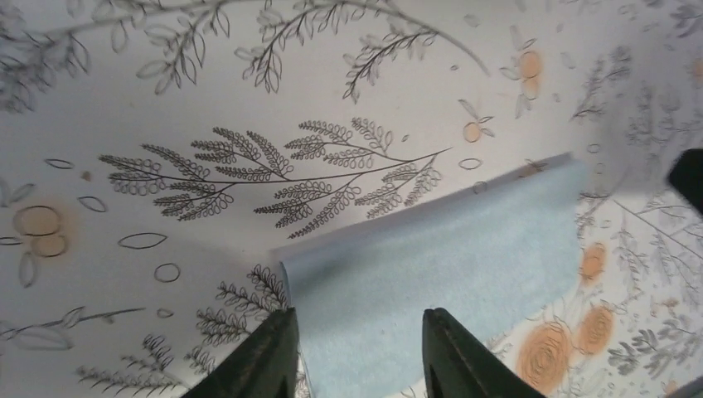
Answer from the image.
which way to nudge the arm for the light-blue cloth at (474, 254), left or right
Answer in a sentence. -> I'd say right.
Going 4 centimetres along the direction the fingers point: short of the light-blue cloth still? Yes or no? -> Yes
